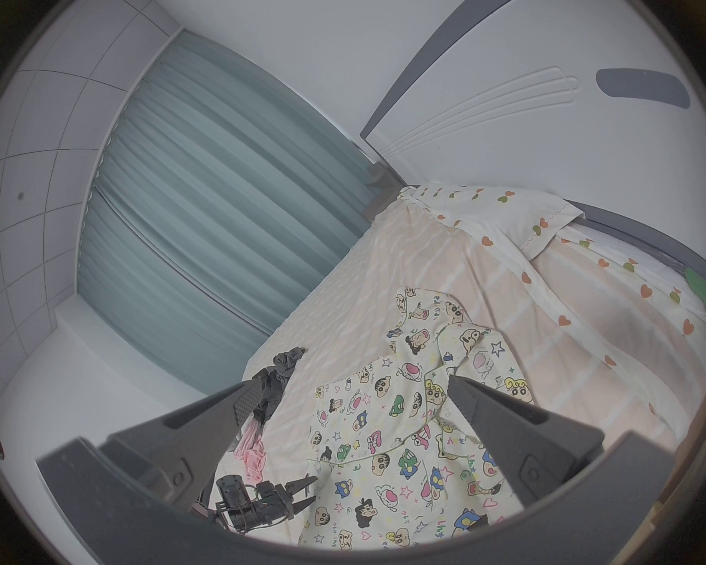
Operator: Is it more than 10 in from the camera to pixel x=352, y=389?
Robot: Yes.
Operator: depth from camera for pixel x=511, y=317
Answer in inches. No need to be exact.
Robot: Approximately 11 in.
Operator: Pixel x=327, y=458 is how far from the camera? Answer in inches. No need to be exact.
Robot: I'd say 15 in.
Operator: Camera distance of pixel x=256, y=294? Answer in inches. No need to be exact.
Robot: Roughly 65 in from the viewpoint.
